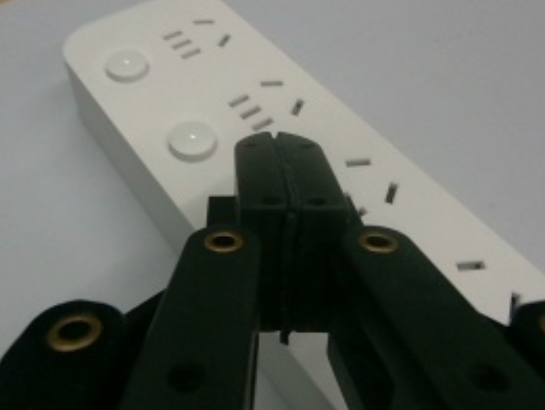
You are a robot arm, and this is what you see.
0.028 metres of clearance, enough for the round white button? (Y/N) Y
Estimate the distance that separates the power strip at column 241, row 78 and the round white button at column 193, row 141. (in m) 0.034
